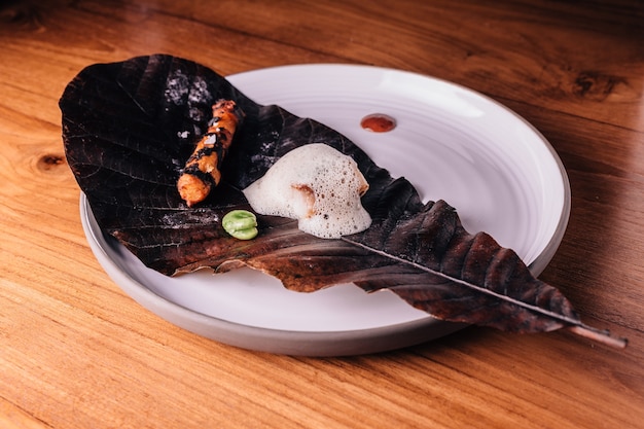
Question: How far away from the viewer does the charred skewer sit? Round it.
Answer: The charred skewer is at a depth of 26 inches.

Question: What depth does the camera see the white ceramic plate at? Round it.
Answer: The depth at the white ceramic plate is 28 inches.

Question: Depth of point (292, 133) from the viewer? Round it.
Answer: Seen from the camera, point (292, 133) lies at a depth of 28 inches.

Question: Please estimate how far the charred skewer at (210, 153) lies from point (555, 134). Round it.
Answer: The straight-line distance between the charred skewer at (210, 153) and point (555, 134) is 9 inches.

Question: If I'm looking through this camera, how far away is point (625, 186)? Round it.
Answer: Point (625, 186) lies at roughly 27 inches from the camera.

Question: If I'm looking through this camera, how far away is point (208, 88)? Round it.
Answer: From the lens, point (208, 88) is about 29 inches away.

